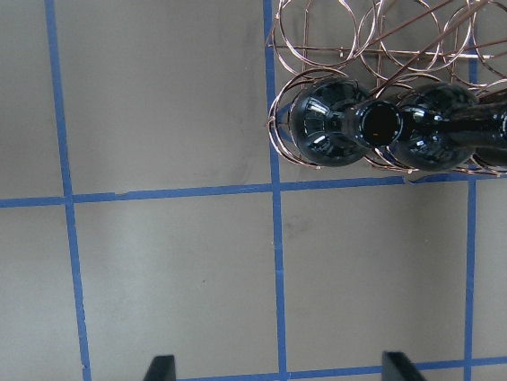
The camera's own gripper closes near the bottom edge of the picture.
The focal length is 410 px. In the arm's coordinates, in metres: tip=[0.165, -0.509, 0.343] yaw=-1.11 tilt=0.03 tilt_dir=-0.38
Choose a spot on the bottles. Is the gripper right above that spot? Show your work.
Bottles: at (329, 126)
Spot straight below the gripper: (251, 243)
Offset right in the picture ~ 0.056 m
Offset up in the picture ~ 0.114 m
Picture right, in the arm's axes = (cos(yaw), sin(yaw)) = (cos(-1.11), sin(-1.11)) = (0.445, -0.896)
Picture up, in the arm's axes = (-sin(yaw), cos(yaw)) = (0.896, 0.445)
Move = offset right * picture right + offset up * picture up = 0.056 * (0.445, -0.896) + 0.114 * (0.896, 0.445) = (0.127, 0.001) m
Goal = tip + move = (0.165, -0.509) + (0.127, 0.001) = (0.292, -0.508) m
Distance to move = sqrt(0.127**2 + 0.001**2) = 0.127 m
Lined up (within 0.02 m)? 0.127 >= 0.02, so no
